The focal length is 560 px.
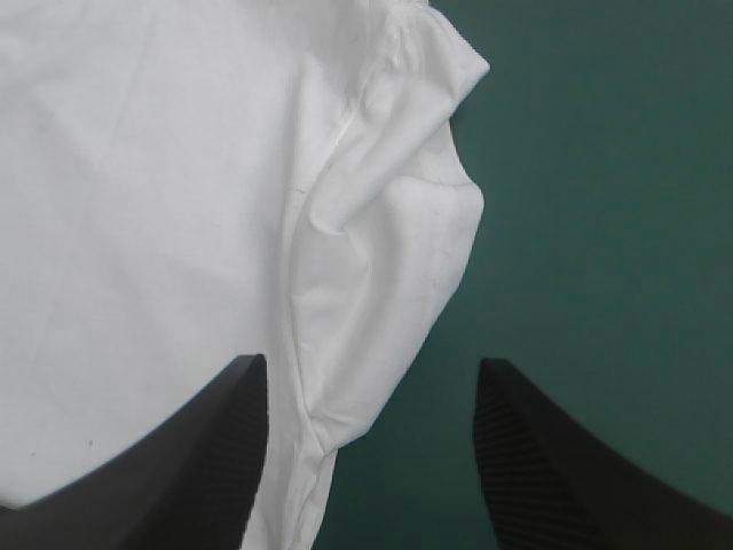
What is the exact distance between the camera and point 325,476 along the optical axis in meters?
0.284

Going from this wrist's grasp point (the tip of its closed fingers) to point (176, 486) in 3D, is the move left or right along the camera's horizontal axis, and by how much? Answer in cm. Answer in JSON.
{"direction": "left", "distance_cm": 2.5}

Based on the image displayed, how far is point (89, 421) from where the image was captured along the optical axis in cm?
28.5

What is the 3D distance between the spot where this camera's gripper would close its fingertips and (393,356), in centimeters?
15.0

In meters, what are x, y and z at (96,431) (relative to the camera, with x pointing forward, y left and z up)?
(0.284, 0.134, -0.091)

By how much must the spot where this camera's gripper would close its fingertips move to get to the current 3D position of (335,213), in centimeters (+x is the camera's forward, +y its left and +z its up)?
(14.1, 1.5, 4.8)

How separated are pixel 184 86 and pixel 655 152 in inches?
9.75

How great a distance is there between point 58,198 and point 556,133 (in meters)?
0.260

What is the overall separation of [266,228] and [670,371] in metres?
0.216

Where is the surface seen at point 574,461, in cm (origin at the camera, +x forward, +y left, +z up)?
(8.0, -2.9, -3.0)

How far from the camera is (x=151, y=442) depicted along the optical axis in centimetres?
8.3

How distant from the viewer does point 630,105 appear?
29.6cm

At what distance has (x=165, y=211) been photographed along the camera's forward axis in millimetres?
295

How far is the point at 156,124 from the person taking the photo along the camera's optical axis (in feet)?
0.983

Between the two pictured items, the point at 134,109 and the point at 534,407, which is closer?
the point at 534,407

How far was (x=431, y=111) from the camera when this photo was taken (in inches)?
10.96

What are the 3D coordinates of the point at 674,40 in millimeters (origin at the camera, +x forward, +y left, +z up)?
(298, -161, 108)

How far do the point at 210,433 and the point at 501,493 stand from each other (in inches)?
2.10

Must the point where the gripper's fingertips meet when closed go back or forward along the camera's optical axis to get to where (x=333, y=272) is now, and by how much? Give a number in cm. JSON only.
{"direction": "forward", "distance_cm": 15.1}

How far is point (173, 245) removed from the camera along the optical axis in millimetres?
293

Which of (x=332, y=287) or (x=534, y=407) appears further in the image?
(x=332, y=287)

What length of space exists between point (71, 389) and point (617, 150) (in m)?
0.303

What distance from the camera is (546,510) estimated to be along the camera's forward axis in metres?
0.080

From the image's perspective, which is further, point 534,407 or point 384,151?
point 384,151

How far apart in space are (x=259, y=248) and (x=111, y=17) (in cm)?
14.8
